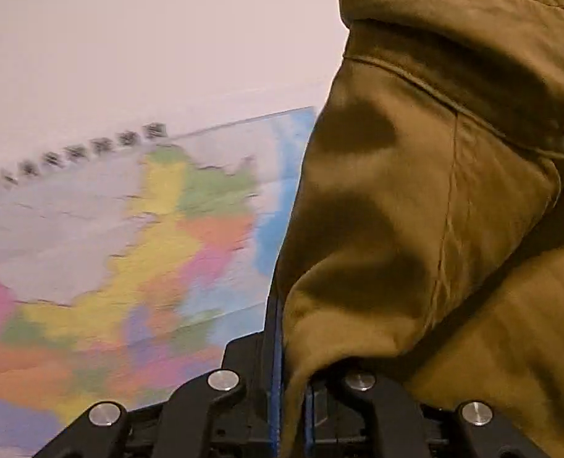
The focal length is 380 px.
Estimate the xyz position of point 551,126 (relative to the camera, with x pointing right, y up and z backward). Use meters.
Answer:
(0.072, 0.026, -0.080)

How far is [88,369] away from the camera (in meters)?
0.496

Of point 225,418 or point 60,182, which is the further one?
point 60,182

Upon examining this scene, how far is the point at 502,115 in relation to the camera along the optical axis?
0.084 meters

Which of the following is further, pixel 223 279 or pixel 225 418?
pixel 223 279

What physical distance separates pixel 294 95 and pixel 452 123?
47.8 centimetres

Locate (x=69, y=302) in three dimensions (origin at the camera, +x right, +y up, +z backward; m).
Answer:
(-0.317, -0.114, -0.499)

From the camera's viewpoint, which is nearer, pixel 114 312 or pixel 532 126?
pixel 532 126

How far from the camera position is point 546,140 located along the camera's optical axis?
0.083 m

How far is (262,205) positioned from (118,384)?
0.342 metres

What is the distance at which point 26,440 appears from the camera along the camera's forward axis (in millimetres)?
485

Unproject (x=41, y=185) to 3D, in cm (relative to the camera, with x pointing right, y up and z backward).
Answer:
(-37.6, 6.3, -50.6)

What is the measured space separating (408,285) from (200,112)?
0.497 meters

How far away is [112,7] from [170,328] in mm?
541

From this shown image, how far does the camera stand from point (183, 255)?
20.01 inches

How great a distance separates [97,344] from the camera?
0.498 meters

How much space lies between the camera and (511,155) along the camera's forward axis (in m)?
0.086

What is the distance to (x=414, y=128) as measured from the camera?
8.6cm

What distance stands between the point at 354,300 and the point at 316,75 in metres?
0.515

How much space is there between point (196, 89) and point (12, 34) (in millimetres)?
422

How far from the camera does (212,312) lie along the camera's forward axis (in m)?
0.506
